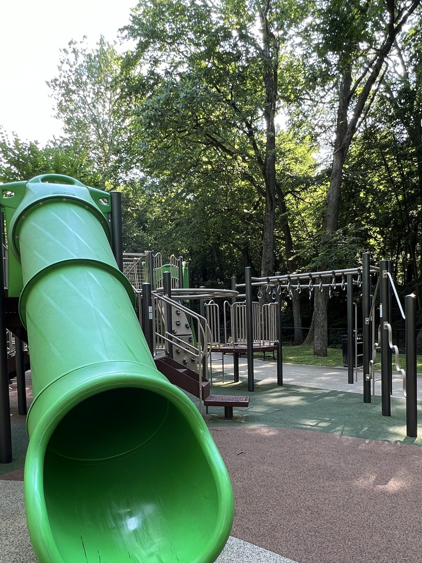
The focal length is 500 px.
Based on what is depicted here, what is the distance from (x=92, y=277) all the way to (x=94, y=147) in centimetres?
3197

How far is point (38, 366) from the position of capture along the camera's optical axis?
2811 millimetres

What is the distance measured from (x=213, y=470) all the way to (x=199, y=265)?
3274 centimetres

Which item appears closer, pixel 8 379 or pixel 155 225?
pixel 8 379

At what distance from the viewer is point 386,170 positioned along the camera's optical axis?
26634mm

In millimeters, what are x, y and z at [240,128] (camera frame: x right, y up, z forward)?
(1179, 6006, 21234)

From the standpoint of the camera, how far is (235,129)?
21.3 metres

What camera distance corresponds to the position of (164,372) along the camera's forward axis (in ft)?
27.5

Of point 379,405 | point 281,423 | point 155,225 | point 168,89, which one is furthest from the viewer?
point 155,225

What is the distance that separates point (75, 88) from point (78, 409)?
113 feet

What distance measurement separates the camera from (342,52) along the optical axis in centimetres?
1852

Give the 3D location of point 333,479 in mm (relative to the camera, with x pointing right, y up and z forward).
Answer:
(1177, -1898, 4593)

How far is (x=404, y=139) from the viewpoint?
84.1 feet

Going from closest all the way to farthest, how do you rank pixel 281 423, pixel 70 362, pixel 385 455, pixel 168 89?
pixel 70 362 → pixel 385 455 → pixel 281 423 → pixel 168 89

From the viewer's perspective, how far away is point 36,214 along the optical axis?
3.93 metres

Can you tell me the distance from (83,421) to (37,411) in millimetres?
1026

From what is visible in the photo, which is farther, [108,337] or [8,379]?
[8,379]

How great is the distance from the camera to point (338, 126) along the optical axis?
20.3 m

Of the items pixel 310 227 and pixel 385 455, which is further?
pixel 310 227

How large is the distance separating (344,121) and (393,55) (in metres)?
5.75

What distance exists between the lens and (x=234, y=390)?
1113 centimetres

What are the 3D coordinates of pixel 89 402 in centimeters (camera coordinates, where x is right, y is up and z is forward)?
(-88, -87, 355)

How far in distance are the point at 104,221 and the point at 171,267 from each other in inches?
321
